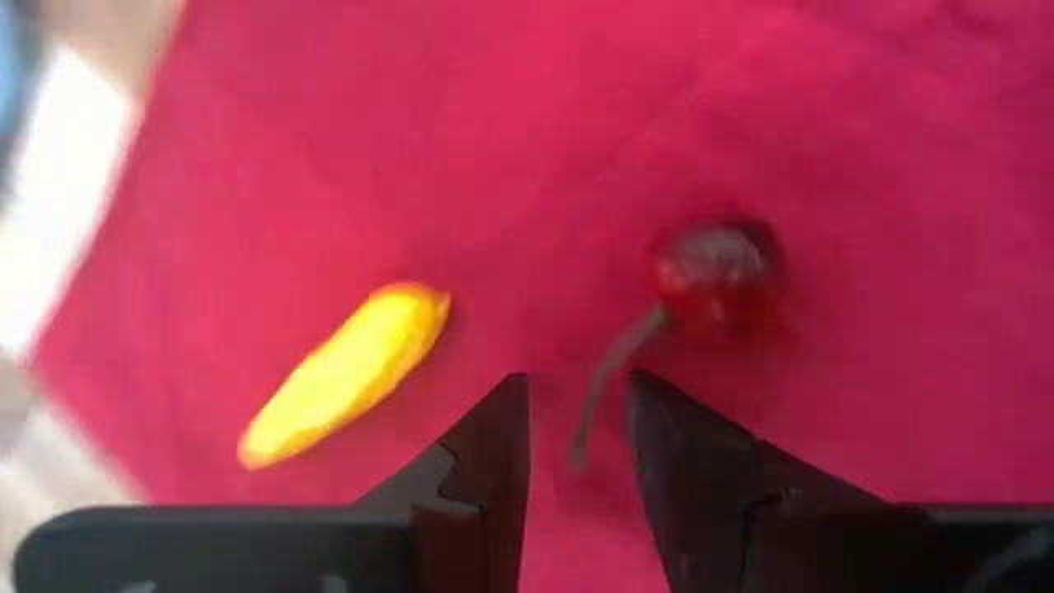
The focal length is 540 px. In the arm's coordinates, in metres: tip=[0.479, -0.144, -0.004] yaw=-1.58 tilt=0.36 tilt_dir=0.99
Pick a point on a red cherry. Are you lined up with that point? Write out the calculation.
Red cherry: at (717, 280)
Spot straight below the gripper: (579, 390)
Offset right in the picture ≈ 0.025 m
Offset up in the picture ≈ 0.025 m
Picture right, in the arm's axes = (cos(yaw), sin(yaw)) = (cos(-1.58), sin(-1.58)) = (-0.009, -1.000)
Picture up, in the arm's axes = (-sin(yaw), cos(yaw)) = (1.000, -0.009)
Move = offset right × picture right + offset up × picture up = 0.025 × (-0.009, -1.000) + 0.025 × (1.000, -0.009) = (0.025, -0.025) m
New position = tip + move = (0.479, -0.144) + (0.025, -0.025) = (0.504, -0.169) m
Length of the move = √(0.025² + (-0.025)²) = 0.035 m
Lined up (within 0.02 m)? 0.035 ≥ 0.02, so no
